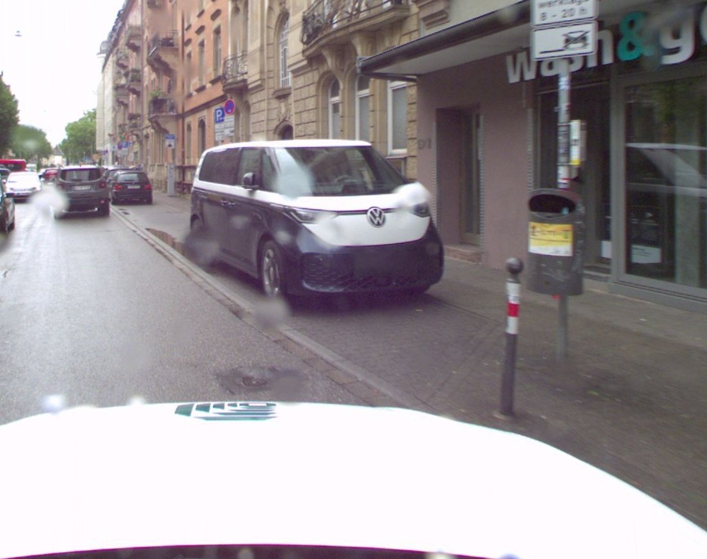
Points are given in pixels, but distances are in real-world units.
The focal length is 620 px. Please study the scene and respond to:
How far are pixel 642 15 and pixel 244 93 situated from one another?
14954 millimetres

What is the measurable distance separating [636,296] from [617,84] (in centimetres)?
227

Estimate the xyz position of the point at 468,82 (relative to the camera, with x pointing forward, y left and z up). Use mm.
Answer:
(9601, -1668, 2937)

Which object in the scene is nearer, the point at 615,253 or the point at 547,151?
the point at 615,253

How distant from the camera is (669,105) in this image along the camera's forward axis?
7521 mm

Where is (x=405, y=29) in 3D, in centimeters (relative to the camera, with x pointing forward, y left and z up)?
(1119, -91, 447)

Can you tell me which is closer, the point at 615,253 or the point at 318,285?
the point at 318,285

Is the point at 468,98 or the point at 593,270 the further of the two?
the point at 468,98

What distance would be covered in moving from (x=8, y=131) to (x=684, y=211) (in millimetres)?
65590

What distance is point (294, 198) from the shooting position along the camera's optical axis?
6.67 meters

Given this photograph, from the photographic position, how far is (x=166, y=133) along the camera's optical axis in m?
32.3

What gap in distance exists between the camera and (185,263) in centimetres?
989

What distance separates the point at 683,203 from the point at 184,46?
86.9ft

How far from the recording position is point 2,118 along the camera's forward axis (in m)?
54.8

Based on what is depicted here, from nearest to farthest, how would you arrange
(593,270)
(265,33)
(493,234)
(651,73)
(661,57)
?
(661,57), (651,73), (593,270), (493,234), (265,33)

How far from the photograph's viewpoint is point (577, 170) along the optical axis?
9.02 metres

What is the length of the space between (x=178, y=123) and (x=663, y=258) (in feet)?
86.7

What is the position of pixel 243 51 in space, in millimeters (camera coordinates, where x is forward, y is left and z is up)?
(20178, 3755, 7645)

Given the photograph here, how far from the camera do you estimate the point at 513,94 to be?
875 cm

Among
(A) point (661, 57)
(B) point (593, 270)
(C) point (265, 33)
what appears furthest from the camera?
(C) point (265, 33)

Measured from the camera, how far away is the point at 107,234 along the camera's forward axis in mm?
13824

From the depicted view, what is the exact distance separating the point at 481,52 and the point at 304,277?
453 cm

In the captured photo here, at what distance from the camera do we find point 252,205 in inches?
291
